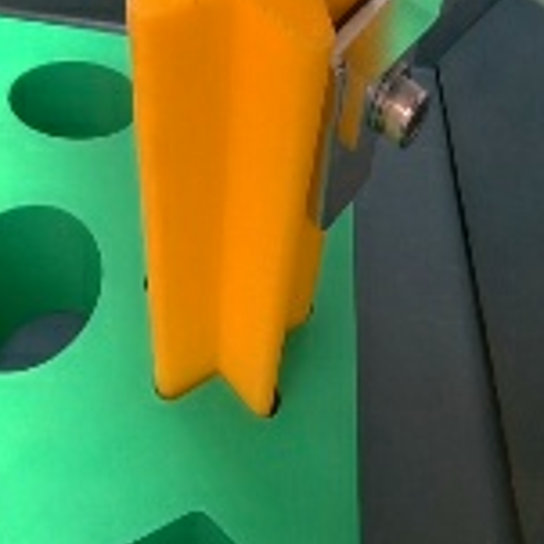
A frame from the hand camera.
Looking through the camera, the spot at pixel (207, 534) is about 159 mm away.
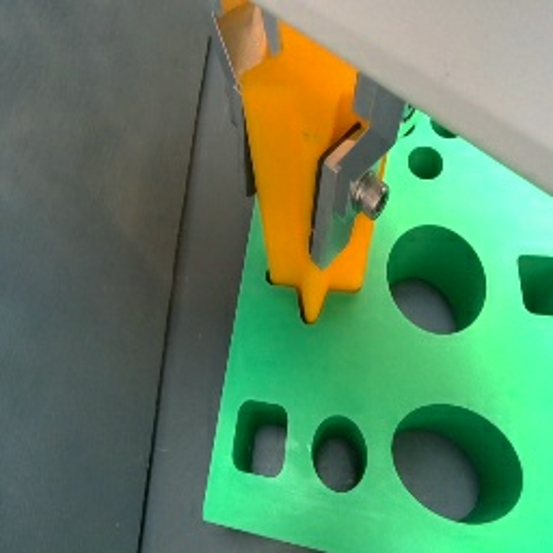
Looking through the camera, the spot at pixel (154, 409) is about 231 mm away.
